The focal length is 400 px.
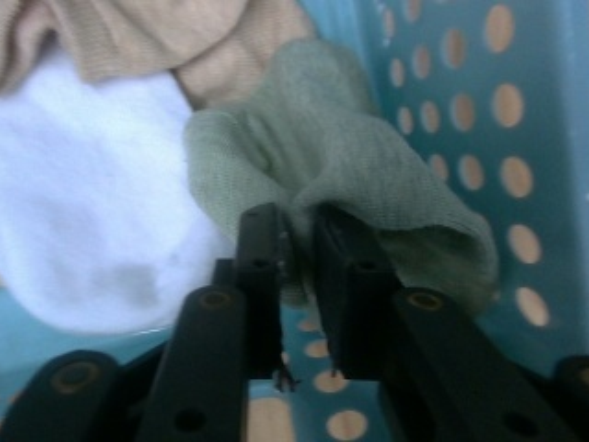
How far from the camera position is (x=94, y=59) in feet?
0.362

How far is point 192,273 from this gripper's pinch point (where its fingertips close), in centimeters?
3.4

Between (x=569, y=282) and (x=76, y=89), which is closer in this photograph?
(x=569, y=282)

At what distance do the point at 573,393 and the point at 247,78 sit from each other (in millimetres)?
114

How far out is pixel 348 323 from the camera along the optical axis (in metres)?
0.078

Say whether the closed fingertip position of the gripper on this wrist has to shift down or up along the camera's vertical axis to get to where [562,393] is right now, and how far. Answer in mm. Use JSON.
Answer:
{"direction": "down", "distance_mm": 18}

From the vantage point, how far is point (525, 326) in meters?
0.087

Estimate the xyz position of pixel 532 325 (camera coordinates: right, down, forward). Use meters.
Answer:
(0.050, 0.022, 0.088)

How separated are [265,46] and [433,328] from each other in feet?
0.341

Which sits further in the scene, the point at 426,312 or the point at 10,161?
the point at 10,161

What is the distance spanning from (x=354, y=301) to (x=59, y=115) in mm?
106

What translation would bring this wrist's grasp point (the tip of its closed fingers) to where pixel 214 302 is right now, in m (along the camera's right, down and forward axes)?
(-0.012, 0.008, -0.042)

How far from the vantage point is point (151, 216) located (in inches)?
4.94

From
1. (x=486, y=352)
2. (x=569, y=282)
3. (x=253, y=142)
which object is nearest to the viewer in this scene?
(x=486, y=352)

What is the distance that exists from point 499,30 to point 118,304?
0.407 ft

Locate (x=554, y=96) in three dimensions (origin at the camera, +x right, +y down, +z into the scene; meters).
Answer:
(0.045, -0.022, 0.074)

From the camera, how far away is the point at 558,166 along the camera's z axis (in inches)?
3.07

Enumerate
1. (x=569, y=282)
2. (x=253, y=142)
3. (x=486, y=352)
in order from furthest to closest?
(x=253, y=142) → (x=569, y=282) → (x=486, y=352)

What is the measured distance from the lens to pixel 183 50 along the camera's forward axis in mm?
120

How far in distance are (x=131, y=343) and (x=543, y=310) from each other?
0.135m

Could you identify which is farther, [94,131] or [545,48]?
[94,131]

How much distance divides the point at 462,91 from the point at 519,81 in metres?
0.019

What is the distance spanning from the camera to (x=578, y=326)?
0.271ft

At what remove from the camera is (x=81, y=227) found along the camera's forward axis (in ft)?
0.402

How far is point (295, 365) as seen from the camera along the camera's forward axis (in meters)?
0.119

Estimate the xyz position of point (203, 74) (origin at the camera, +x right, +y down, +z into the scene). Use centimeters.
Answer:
(-3.0, -4.7, 12.7)

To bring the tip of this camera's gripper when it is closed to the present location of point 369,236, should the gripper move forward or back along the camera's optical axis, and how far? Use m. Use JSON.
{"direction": "back", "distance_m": 0.026}
